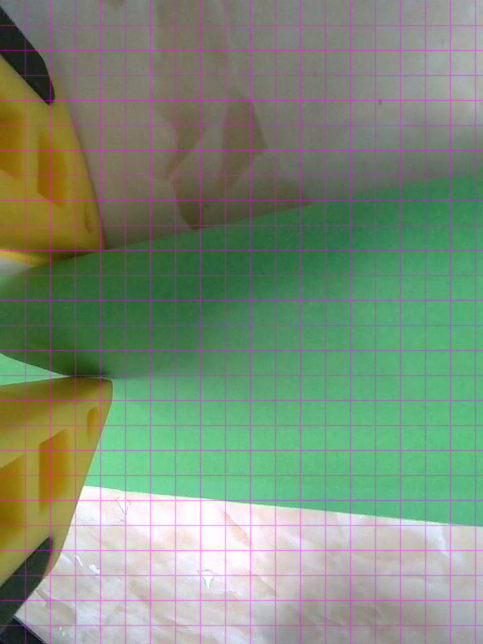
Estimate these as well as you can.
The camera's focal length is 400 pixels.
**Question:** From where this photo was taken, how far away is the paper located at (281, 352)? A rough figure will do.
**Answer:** 3 in

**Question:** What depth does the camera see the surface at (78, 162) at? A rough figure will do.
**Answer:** 3 in

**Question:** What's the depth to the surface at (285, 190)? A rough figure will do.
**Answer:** 3 in

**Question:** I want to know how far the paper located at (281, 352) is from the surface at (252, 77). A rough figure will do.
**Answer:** 2 in

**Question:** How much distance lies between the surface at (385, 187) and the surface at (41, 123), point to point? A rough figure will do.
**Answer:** 2 in

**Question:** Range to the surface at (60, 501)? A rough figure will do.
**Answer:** 3 in

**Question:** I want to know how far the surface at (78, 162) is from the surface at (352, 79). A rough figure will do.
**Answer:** 2 in

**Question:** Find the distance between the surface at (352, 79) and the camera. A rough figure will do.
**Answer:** 2 in

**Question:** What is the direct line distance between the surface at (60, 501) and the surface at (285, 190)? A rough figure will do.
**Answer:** 3 in

